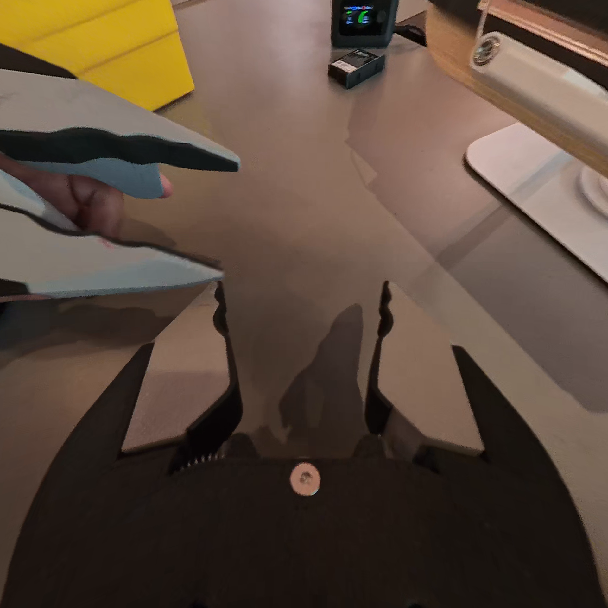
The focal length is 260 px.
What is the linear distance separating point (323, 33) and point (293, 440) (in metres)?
0.483

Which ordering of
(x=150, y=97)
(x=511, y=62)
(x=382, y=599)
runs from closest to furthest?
(x=382, y=599), (x=511, y=62), (x=150, y=97)

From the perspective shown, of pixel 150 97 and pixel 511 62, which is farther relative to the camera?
pixel 150 97

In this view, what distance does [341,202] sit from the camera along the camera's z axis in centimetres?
21.9

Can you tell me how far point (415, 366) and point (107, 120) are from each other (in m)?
0.145

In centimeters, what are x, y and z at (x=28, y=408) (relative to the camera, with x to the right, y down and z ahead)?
(-17.3, 6.5, 16.0)

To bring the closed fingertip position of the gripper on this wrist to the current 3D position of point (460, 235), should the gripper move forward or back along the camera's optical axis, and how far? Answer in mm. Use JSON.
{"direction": "forward", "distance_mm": 46}

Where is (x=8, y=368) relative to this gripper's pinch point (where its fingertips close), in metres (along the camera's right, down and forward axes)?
(-0.198, 0.057, 0.018)

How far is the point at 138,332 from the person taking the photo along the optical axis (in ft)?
0.584

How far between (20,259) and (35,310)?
0.474ft

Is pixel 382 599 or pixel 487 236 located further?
pixel 487 236

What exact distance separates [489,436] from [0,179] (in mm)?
191

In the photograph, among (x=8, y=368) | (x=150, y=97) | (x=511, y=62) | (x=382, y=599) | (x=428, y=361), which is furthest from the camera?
(x=150, y=97)

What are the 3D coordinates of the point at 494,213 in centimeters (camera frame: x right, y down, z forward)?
(15.4, -7.3, 20.6)

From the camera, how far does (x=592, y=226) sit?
0.627 feet

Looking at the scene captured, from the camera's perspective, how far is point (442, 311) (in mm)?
174

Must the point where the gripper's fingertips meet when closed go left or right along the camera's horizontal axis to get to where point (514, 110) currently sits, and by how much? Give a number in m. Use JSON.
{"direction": "right", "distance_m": 0.116}

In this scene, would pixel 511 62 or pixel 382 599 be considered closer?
pixel 382 599

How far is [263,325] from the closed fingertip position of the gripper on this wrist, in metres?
0.046

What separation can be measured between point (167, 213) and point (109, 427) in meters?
0.207

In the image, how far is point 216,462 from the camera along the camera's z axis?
0.176ft

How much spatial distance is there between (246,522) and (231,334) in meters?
0.137

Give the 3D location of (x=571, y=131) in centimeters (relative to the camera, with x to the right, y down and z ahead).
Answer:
(12.5, -8.0, 11.9)

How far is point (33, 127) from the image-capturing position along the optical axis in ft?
0.306

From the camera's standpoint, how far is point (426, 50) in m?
0.313

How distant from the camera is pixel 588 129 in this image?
111 millimetres

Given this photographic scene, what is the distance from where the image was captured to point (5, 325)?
0.185 m
